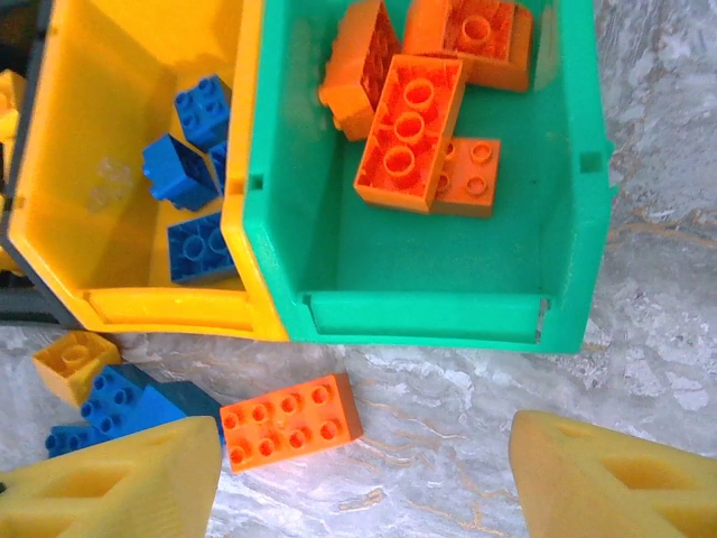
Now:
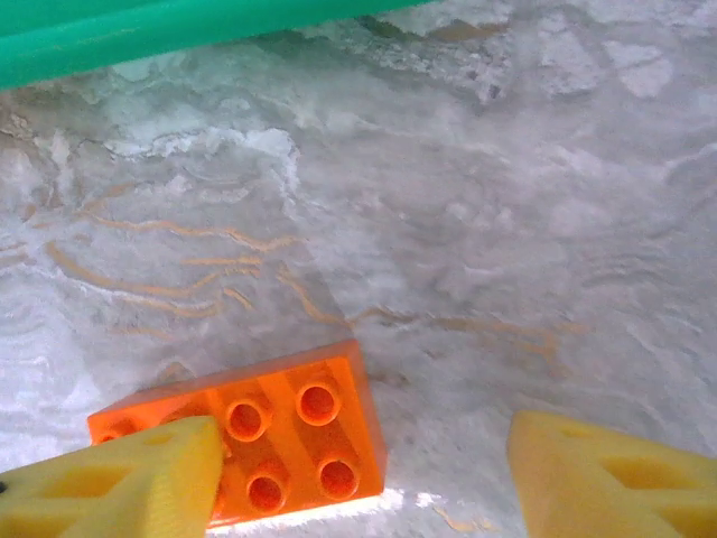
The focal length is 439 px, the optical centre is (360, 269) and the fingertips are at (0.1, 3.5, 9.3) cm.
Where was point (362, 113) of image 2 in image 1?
[514, 376]
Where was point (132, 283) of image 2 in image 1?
[364, 435]
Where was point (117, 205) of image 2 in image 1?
[364, 390]
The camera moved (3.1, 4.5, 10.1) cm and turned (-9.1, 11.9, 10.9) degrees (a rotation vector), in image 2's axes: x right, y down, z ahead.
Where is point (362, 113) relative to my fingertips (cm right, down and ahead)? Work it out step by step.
Same point in image 1: (514, 376)
Lens distortion: small
Without the rotation = (514, 376) rotated by (9.1, -11.9, -10.9) degrees = (425, 281)
Shift in y = 281 − 113 = 168 px
Pixels from centre = 281 − 269 = 12 px
Depth = (focal length × move down − pixels from centre × move ahead) / shift = (439 × 4.5 − 12 × 10.1) / 168 = (1975.5 − 121.2) / 168 = 1854.3 / 168 = 11.0 cm
Right of the camera = (x − centre x) × depth / focal length = (362 − 360) × 11.0 / 439 = 0.1 cm
Down from the camera = (y − centre y) × depth / focal length = (113 − 269) × 11.0 / 439 = -3.9 cm
Offset = (right, down, depth) − fingertips = (0.1, -3.9, 11.0) − (0.1, 3.5, 9.3) = (0.0, -7.4, 1.7) cm
If I closed now, would that point be between the fingertips? no
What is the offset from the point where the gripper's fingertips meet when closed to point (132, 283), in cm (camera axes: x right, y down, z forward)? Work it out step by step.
Same point in image 1: (364, 435)
Lens distortion: small
Without the rotation = (364, 435) rotated by (9.1, -11.9, -10.9) degrees = (298, 366)
Shift in x = 298 − 132 = 166 px
Pixels from centre = 298 − 360 = -62 px
Depth = (focal length × move right − pixels from centre × move ahead) / shift = (439 × 3.1 − (-62) × 10.1) / 166 = (1360.9 − (-626.2)) / 166 = 1987.1 / 166 = 12.0 cm
Right of the camera = (x − centre x) × depth / focal length = (132 − 360) × 12.0 / 439 = -6.2 cm
Down from the camera = (y − centre y) × depth / focal length = (283 − 269) × 12.0 / 439 = 0.4 cm
Offset = (right, down, depth) − fingertips = (-6.2, 0.4, 12.0) − (0.1, 3.5, 9.3) = (-6.3, -3.1, 2.7) cm
If I closed now, would that point be between the fingertips? no
